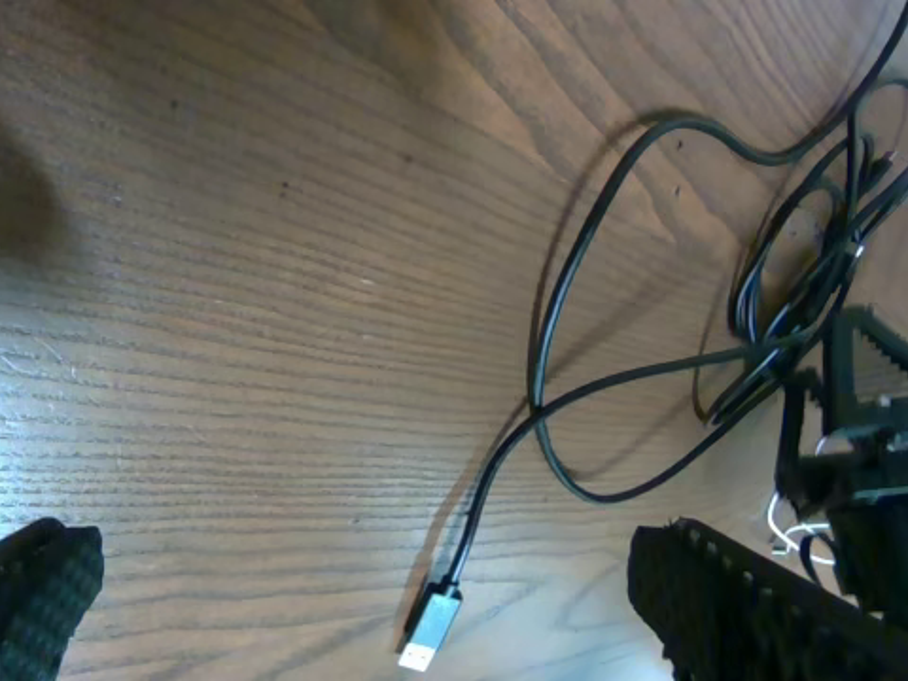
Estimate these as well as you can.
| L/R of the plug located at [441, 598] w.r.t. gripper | right |
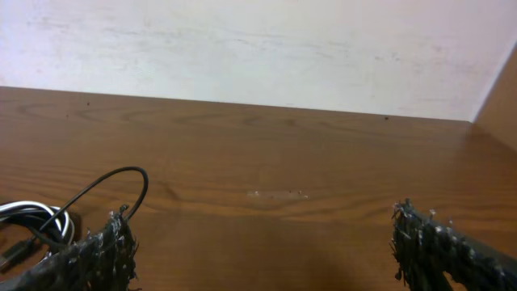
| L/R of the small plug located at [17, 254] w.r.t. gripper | left |
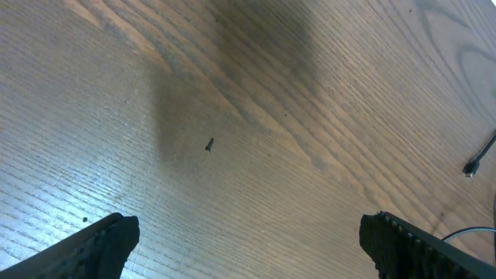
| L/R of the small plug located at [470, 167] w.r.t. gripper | right |
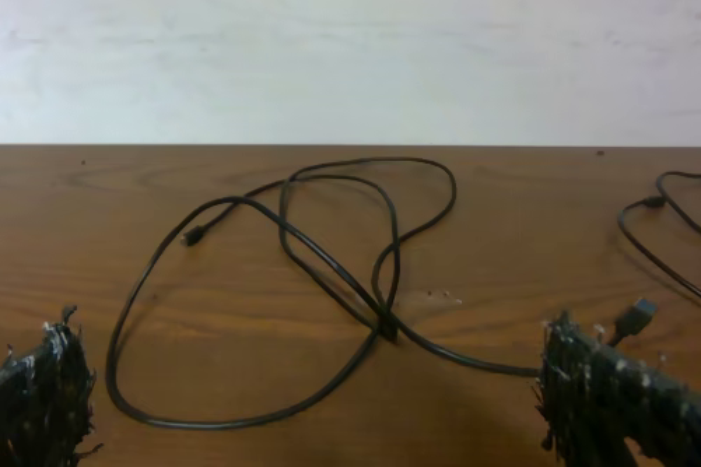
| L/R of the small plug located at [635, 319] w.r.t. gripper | right |
